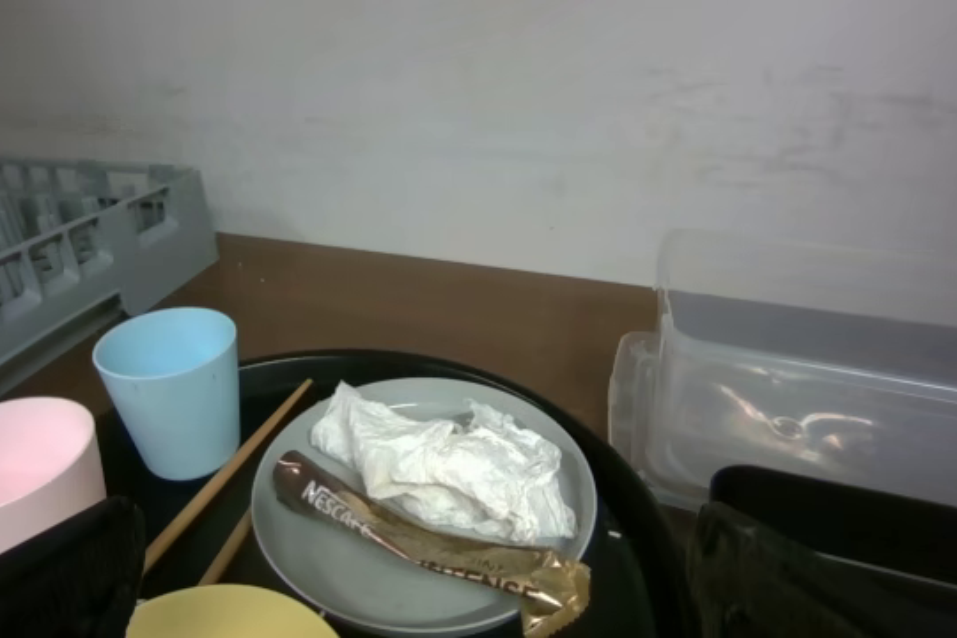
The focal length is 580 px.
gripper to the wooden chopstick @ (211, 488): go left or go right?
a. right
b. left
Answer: b
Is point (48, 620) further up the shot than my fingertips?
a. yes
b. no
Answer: b
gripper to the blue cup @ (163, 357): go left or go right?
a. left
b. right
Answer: a
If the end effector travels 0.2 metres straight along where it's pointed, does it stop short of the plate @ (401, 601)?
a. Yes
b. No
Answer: b
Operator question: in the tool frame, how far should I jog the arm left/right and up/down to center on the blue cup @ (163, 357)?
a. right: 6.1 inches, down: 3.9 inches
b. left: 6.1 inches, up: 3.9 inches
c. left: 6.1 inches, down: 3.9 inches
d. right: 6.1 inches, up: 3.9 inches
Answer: c
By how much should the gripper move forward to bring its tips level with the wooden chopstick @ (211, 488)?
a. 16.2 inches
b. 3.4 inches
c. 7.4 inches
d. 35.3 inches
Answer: c
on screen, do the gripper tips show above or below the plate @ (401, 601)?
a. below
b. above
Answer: b
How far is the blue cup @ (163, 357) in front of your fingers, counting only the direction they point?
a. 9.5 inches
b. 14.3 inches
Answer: a
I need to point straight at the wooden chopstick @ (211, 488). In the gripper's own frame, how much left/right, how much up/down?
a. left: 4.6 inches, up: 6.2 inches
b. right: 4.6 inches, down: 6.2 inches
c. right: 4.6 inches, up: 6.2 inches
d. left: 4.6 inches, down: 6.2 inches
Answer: d
